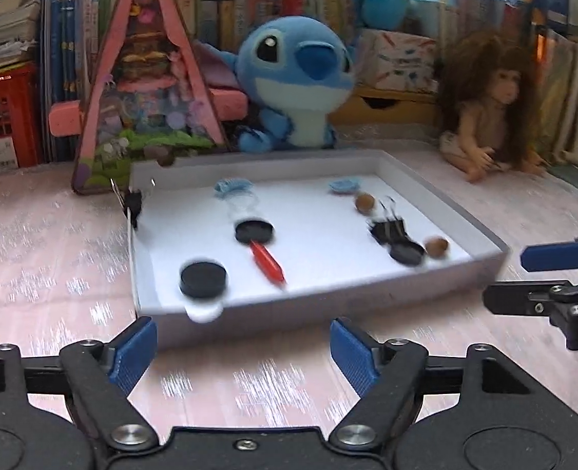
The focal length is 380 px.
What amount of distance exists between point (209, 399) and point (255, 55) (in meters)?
0.356

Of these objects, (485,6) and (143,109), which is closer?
(143,109)

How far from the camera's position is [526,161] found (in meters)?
0.569

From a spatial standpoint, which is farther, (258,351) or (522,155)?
(522,155)

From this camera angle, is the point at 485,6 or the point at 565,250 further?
the point at 485,6

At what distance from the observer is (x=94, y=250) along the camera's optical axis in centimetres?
28.7

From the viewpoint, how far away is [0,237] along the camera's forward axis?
0.280 m

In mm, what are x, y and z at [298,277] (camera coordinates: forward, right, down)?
(289, 7, 32)

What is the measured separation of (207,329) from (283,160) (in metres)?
0.259

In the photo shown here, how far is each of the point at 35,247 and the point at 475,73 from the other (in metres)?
0.602

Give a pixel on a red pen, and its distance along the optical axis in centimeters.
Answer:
(268,263), 28.2 centimeters

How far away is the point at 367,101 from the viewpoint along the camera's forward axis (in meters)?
0.568

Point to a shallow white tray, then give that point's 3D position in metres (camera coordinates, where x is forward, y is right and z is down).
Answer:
(443, 205), at (0.376, 0.162, -0.030)

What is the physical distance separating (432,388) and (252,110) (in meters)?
0.408

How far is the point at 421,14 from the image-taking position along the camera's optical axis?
57.0 centimetres

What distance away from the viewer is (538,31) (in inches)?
23.41

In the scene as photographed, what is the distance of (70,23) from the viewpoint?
0.357 m

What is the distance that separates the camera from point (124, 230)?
1.035 feet

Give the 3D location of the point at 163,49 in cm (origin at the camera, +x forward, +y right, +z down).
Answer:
(34.6, -12.5, -19.1)
